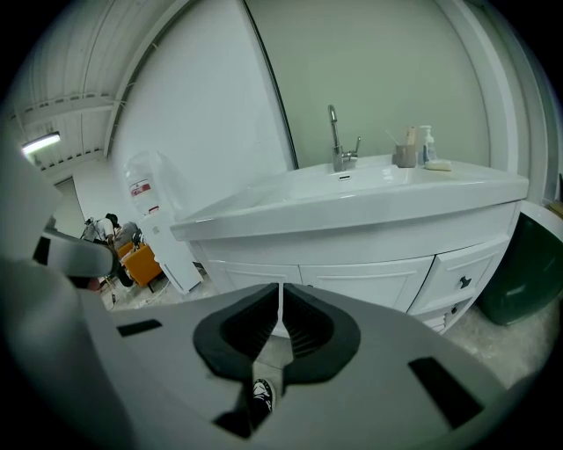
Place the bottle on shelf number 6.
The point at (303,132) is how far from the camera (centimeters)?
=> approximately 68.2 centimetres
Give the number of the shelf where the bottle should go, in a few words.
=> Shelf number 6
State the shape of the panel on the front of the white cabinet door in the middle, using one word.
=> Rectangular
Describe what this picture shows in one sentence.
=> A wide-angle view from a gripper with black fingers faces a white bathroom vanity with a sink, a metal faucet and some toiletries, with a cluttered room in the background at left.
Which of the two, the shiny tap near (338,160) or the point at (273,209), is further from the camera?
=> the shiny tap near (338,160)
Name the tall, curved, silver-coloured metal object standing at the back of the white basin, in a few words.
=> A faucet
